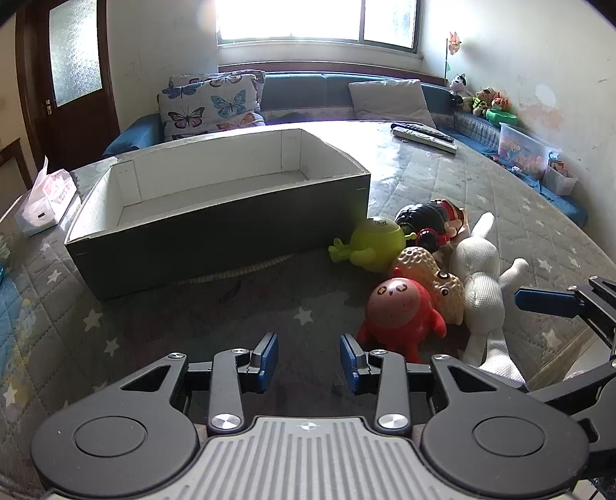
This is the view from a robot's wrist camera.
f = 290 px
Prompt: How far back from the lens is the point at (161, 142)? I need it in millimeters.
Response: Approximately 1356 mm.

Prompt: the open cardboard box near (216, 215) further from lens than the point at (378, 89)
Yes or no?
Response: No.

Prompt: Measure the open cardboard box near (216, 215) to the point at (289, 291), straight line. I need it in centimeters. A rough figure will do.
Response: 9 cm or so.

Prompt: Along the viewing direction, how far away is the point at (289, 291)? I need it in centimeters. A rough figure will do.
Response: It's 24 cm away.

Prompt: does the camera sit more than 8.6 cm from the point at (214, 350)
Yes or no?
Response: Yes.

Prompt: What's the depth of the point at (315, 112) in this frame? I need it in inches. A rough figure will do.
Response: About 69 in from the camera.

